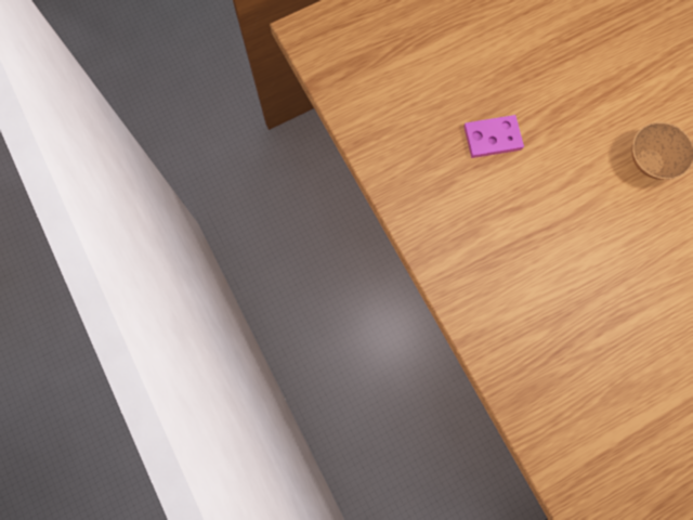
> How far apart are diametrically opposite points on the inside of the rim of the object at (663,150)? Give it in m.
0.087 m
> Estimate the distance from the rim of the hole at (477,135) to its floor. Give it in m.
0.007 m
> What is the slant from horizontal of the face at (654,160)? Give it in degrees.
0 deg
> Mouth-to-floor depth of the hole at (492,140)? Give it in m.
0.008 m
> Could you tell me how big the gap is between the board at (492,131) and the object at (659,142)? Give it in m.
0.154 m
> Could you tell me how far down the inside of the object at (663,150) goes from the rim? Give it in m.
0.042 m
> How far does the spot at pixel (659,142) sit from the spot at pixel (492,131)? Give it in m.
0.255 m
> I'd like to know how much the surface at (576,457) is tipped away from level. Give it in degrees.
0 deg
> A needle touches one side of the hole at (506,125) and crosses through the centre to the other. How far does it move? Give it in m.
0.014 m
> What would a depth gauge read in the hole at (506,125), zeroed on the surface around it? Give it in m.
0.007 m
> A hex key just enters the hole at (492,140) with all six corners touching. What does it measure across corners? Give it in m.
0.014 m
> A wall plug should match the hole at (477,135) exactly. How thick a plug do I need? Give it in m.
0.017 m
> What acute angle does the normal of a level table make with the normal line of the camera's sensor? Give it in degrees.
14 deg
